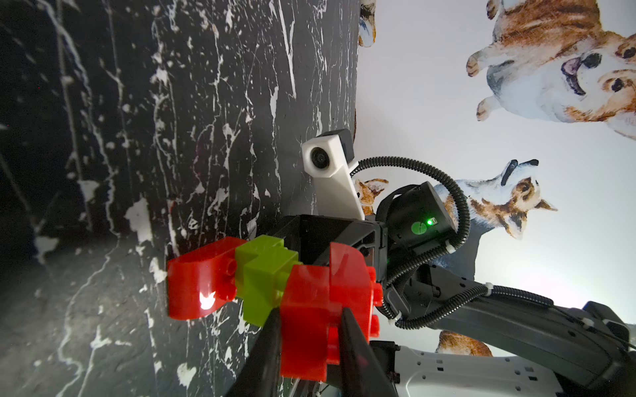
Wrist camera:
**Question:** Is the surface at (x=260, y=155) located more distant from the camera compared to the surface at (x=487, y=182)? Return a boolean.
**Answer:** False

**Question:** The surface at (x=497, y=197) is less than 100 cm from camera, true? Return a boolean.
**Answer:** True

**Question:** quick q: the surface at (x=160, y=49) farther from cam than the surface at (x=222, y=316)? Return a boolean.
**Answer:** False

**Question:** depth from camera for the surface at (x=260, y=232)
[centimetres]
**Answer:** ~19.9 cm.

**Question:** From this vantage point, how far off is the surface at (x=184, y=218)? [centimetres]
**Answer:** ~12.5 cm.

